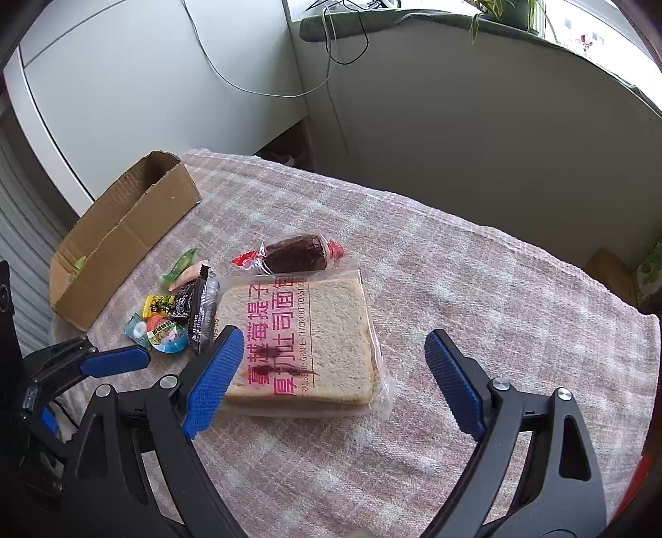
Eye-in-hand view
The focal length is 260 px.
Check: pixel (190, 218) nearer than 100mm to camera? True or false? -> false
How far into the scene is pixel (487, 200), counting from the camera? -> 54.8cm
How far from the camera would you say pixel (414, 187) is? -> 67.7cm
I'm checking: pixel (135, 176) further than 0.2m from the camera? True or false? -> true
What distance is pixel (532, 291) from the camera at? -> 16.3cm
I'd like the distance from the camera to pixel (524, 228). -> 52.2cm
